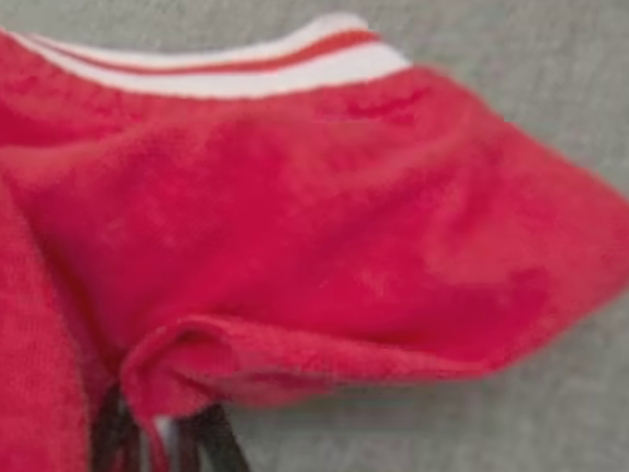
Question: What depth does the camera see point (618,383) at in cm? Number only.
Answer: 9.4

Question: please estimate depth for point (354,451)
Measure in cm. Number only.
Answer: 9.4

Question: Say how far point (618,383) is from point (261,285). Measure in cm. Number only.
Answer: 4.6

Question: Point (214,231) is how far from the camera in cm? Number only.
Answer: 8.2

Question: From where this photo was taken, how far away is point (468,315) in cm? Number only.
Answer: 8.2

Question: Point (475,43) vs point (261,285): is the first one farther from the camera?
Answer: yes

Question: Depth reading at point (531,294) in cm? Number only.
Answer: 8.1

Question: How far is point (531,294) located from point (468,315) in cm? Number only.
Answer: 0.7

